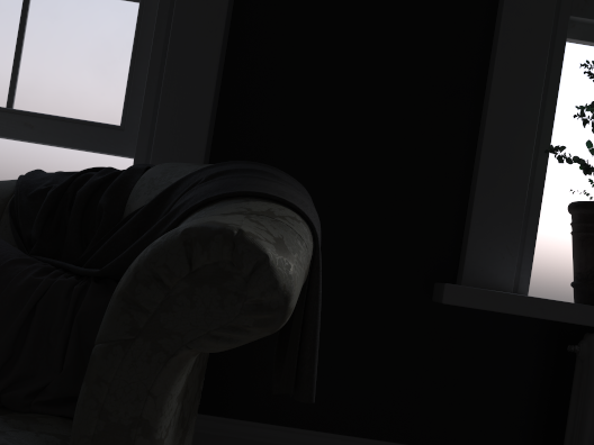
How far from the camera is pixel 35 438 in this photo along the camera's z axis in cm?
209

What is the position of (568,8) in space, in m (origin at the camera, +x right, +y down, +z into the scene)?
(0.95, -0.75, 3.45)

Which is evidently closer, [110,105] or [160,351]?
[160,351]

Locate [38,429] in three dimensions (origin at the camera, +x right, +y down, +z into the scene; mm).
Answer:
(-574, 463, 2245)

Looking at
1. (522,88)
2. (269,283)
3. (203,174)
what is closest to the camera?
(269,283)

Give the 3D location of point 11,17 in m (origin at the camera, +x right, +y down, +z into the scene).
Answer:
(-0.99, -0.71, 3.58)

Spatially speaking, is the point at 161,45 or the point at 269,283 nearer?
the point at 269,283

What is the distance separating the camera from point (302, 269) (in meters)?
1.99

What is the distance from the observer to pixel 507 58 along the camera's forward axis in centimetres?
342

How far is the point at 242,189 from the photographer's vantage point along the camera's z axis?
2267mm

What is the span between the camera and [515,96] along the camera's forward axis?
3412mm

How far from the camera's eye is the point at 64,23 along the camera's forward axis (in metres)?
3.58

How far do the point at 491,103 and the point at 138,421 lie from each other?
6.53 ft

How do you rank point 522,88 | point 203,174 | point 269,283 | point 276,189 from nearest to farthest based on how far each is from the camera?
point 269,283, point 276,189, point 203,174, point 522,88

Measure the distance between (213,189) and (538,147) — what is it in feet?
5.07

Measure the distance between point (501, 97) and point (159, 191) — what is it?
4.45 feet

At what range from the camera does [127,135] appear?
139 inches

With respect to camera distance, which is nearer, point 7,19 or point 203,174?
point 203,174

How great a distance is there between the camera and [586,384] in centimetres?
314

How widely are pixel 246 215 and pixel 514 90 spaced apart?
1.65 metres

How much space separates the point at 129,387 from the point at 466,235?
1846mm

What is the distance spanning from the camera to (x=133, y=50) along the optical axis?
11.6 ft

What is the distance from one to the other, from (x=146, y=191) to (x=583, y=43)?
174 centimetres
